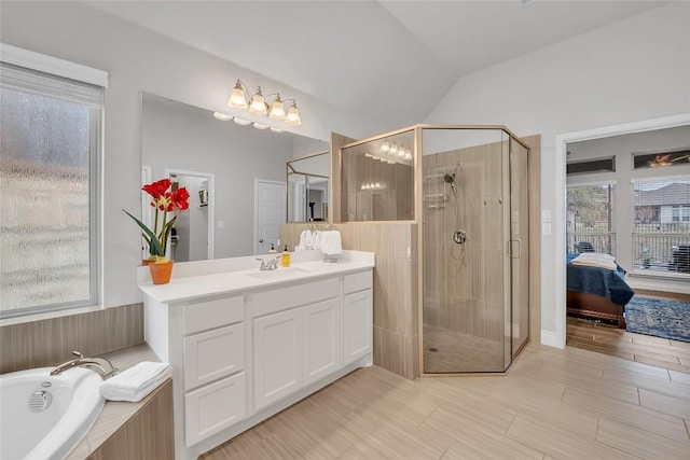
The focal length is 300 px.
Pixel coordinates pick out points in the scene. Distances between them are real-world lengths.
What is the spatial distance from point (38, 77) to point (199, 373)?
1752 mm

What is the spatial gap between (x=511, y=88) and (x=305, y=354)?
3.48 metres

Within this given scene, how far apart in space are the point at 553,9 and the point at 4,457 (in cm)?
447

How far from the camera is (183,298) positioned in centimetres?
145

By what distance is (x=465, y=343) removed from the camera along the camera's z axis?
3037 millimetres

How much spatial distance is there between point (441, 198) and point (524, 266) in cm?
117

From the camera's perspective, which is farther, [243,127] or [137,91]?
[243,127]

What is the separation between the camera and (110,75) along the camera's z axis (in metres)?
1.74

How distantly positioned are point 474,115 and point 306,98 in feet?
6.96

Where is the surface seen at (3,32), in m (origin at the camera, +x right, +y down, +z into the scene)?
(-1.65, -0.95, 1.43)

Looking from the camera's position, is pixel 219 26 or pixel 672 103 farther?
pixel 672 103

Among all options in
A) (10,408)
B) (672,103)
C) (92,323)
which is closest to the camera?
(10,408)

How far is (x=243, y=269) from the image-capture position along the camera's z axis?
91.0 inches

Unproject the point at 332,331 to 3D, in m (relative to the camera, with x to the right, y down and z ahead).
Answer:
(-0.09, 0.76, 2.21)

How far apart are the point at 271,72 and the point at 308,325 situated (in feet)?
6.72

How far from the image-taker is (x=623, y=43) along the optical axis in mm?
2664

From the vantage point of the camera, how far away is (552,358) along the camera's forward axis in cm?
276

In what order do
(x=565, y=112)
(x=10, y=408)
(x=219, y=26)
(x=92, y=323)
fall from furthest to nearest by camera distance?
1. (x=565, y=112)
2. (x=219, y=26)
3. (x=92, y=323)
4. (x=10, y=408)

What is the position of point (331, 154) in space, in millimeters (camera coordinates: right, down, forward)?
(-138, -770, 3021)

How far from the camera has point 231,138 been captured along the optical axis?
228 cm

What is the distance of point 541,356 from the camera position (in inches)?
111

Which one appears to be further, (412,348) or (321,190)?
(321,190)

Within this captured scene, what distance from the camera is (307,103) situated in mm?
2830
